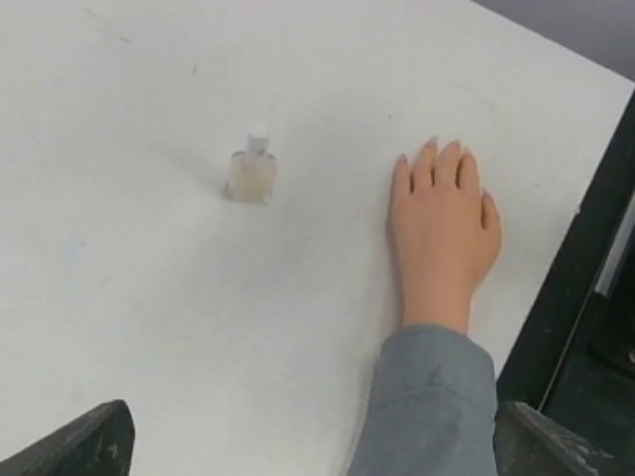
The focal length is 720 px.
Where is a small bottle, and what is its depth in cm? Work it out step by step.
Location: (252, 166)
Edges: (230, 160), (275, 166)
Apparent size = √((275 − 230)² + (166 − 160)²) = 45 px
Real size ≈ 3.4 cm
Distance from the camera = focal length × real size / apparent size = 720 × 3.4 / 45 = 54.4 cm
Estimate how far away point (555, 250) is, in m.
0.580
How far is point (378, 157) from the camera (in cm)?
59.7
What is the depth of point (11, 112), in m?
0.553
